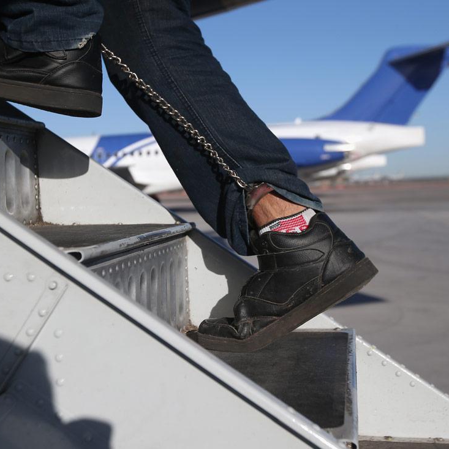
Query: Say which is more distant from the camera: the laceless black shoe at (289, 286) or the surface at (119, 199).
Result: The surface at (119, 199)
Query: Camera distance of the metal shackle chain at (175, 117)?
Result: 127.3 cm
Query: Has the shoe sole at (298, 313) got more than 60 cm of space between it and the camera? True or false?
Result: True
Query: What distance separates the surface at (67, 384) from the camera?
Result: 99.3 cm
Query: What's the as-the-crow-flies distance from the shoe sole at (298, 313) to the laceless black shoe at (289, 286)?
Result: 4.1 cm
